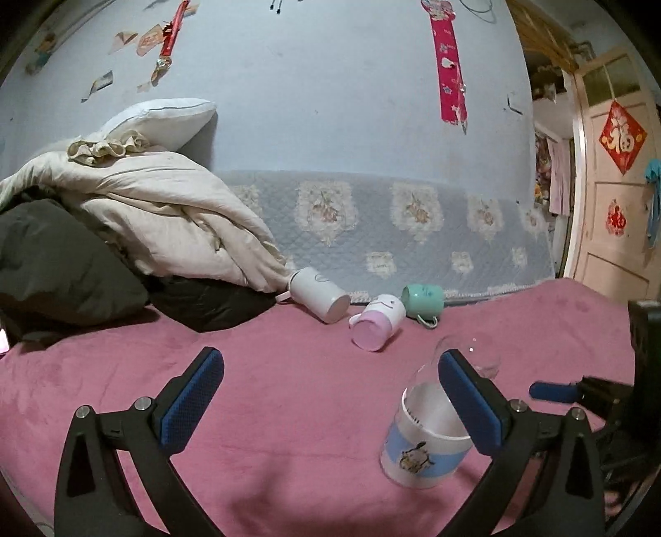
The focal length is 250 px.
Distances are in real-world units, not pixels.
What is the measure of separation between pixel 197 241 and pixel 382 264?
0.516 meters

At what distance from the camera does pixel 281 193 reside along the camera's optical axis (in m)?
0.731

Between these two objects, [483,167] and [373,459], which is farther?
[483,167]

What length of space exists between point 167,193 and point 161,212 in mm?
38

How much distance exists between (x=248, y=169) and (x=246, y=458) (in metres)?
0.784

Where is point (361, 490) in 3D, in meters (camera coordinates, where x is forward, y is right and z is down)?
(0.163, 0.029, 0.190)

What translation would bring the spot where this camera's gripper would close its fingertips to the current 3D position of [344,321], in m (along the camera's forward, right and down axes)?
(0.396, 0.033, 0.060)

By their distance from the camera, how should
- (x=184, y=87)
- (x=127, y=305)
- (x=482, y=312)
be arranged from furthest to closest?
(x=184, y=87), (x=482, y=312), (x=127, y=305)

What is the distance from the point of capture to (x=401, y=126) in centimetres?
77.1

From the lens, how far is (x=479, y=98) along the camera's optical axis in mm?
731

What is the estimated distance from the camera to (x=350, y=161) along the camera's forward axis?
2.621 feet

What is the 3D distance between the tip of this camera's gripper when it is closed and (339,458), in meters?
0.159

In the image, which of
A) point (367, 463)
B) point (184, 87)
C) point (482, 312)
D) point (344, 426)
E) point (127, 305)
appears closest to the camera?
point (367, 463)

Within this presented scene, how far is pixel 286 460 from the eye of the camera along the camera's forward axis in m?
0.191

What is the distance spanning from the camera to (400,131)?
778 mm

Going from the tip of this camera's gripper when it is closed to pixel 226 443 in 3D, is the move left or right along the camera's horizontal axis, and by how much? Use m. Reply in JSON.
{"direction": "left", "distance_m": 0.102}

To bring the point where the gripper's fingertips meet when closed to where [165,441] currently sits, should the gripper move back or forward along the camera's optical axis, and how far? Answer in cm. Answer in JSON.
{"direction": "back", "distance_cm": 7.7}

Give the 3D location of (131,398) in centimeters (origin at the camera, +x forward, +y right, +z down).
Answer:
(21.1, -24.2, 15.0)

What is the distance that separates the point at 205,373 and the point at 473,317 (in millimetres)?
654

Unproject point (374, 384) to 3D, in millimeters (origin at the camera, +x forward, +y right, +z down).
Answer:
(328, 64, 151)

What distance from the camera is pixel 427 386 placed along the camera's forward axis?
16.8cm

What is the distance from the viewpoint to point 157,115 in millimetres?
398

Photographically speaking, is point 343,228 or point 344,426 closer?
point 344,426

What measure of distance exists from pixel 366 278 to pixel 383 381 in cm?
41.8

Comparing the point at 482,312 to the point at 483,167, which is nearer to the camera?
the point at 482,312

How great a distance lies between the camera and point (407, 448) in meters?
0.158

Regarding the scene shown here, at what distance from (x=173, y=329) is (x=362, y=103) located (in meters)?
0.886
